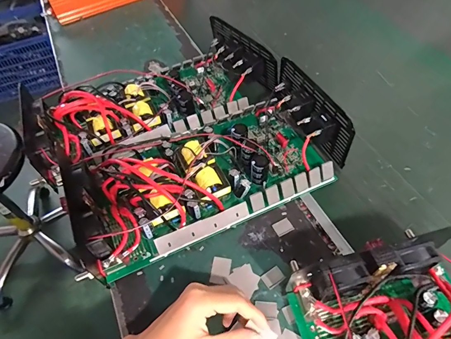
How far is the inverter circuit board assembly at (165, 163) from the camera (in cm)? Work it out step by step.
Edges: (70, 224), (347, 114)
True size ≈ 41.8 cm
Size in the image = √((347 − 70)² + (224 − 114)²) = 298 px
Focal length ≈ 320 px
Distance = focal length × true size / size in the image = 320 × 41.8 / 298 = 44.9 cm
